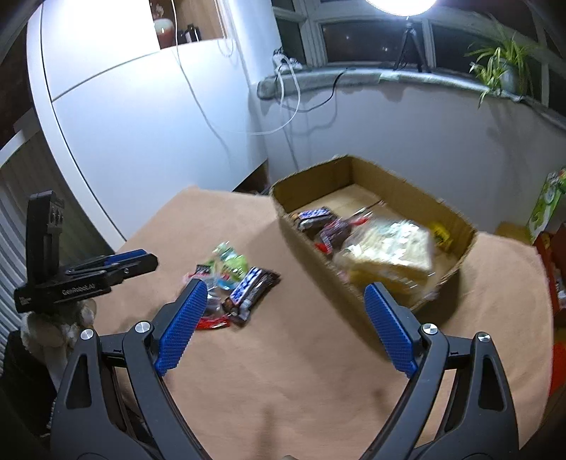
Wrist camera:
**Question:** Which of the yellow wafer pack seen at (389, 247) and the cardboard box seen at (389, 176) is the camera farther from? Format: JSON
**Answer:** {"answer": "cardboard box"}

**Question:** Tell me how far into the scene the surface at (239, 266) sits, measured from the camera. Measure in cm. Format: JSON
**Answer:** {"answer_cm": 28.1}

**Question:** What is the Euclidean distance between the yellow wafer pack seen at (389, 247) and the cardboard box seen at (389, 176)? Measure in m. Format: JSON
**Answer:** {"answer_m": 0.160}

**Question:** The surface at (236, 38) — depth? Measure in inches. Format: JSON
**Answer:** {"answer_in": 21.4}

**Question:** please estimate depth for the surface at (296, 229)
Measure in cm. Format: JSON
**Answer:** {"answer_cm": 24.7}

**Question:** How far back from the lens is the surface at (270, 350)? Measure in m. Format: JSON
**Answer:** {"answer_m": 0.205}

